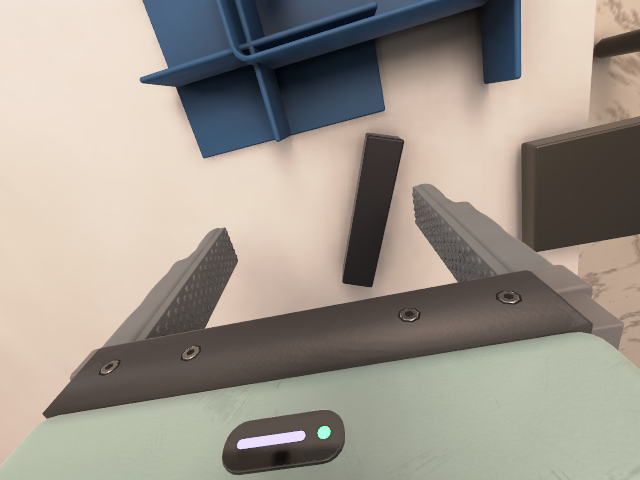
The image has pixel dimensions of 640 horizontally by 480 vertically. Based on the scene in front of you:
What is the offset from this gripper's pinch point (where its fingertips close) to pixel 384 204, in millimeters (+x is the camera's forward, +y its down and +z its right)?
(65, -20, 52)

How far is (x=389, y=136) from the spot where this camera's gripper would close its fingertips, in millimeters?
106

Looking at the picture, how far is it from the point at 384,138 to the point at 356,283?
0.414ft

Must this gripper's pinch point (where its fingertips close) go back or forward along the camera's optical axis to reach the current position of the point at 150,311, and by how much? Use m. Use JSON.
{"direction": "back", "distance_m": 0.072}

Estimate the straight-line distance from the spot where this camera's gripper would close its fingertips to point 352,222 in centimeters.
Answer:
8.0

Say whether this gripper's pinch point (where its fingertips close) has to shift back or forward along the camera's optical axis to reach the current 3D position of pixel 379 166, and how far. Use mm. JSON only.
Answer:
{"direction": "forward", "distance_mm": 53}

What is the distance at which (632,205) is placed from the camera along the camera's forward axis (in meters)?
0.24

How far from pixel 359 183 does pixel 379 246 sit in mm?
57

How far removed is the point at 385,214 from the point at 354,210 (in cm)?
2.5

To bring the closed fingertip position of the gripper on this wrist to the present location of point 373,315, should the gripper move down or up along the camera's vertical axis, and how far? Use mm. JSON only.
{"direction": "down", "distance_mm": 25}

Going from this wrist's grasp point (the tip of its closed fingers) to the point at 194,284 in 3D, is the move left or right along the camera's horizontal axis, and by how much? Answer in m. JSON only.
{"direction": "left", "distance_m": 0.055}

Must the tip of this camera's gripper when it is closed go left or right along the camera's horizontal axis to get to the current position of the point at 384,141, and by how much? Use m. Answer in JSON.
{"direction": "right", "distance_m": 0.048}

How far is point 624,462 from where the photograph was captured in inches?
1.42

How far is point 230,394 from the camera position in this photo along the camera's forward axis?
0.190 ft

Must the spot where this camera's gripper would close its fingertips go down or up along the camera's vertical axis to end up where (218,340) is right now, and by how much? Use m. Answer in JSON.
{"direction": "down", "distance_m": 0.032}

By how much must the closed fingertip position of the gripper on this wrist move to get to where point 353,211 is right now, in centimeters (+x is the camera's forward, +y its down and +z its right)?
(8.0, -1.6, 2.8)

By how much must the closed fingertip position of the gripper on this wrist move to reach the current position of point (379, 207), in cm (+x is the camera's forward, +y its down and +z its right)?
(6.6, -1.8, 4.8)

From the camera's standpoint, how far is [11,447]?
1.557 ft

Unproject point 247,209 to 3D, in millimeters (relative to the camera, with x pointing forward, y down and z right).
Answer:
(291, -29, -68)

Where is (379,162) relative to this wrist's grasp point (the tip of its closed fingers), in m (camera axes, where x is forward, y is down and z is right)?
(0.052, -0.051, 0.045)
